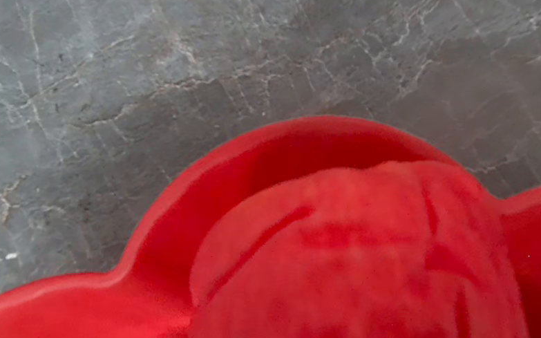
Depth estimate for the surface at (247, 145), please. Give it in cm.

10.8 centimetres

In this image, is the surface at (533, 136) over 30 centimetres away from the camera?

No

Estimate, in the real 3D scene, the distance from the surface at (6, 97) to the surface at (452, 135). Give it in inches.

5.9 inches

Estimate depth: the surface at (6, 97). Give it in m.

0.177 metres

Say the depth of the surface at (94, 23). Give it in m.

0.169 metres

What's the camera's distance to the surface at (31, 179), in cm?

17.7 centimetres

